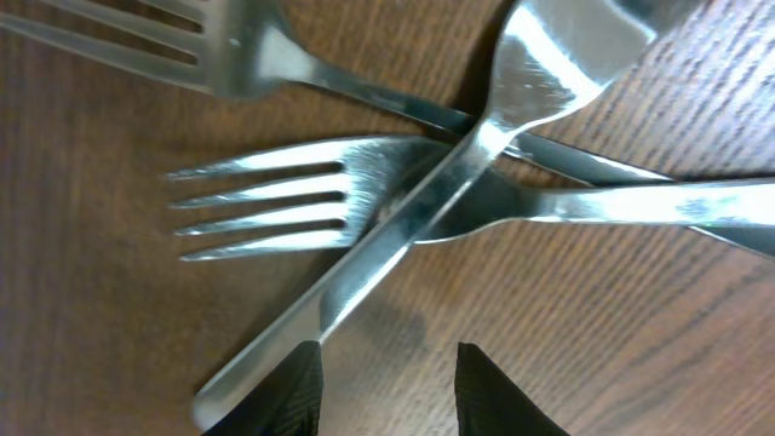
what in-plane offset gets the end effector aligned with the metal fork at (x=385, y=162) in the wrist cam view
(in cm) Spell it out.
Zero centimetres right, four centimetres up.
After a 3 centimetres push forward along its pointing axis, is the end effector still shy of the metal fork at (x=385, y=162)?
No.
